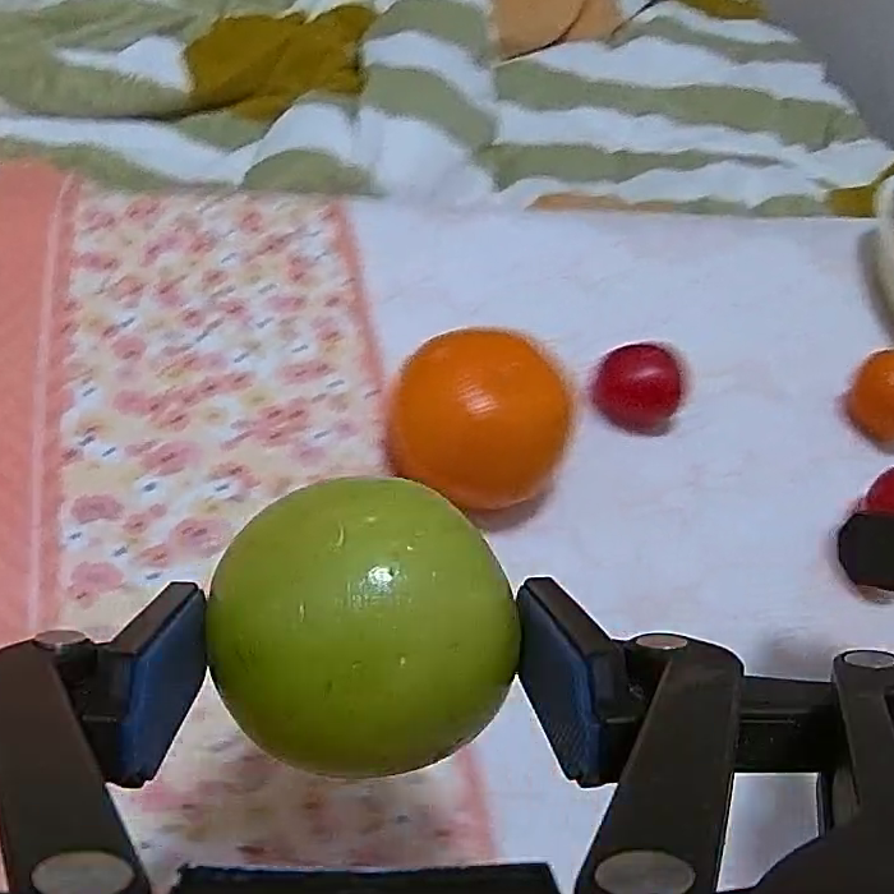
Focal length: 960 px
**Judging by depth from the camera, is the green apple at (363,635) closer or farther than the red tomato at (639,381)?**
closer

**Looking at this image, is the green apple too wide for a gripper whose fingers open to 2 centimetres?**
yes

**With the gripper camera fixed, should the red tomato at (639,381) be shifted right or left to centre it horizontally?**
left

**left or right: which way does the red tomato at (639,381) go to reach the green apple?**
left

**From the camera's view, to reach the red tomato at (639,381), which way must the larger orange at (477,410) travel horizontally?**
right

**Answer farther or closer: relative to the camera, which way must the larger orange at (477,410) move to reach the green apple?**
closer

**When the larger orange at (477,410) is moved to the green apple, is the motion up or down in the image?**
down

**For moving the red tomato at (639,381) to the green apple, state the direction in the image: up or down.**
down

